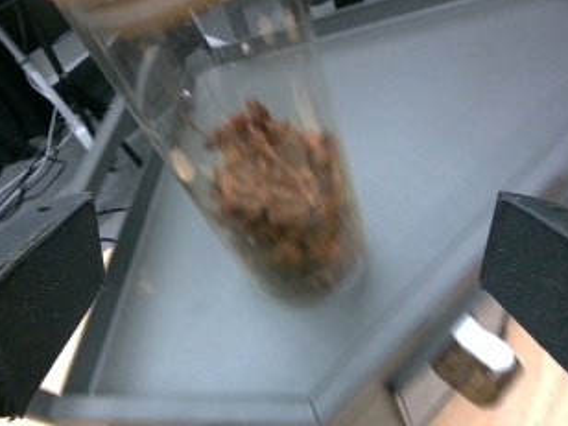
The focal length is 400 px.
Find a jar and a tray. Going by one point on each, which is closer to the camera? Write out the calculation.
Jar: pixel (207, 47), depth: about 11.6 cm
Tray: pixel (489, 74), depth: about 25.2 cm
Comparison: 11.6 < 25.2
Closer: jar
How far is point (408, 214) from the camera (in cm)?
20.8
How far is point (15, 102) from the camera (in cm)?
205.0
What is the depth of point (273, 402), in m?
0.153
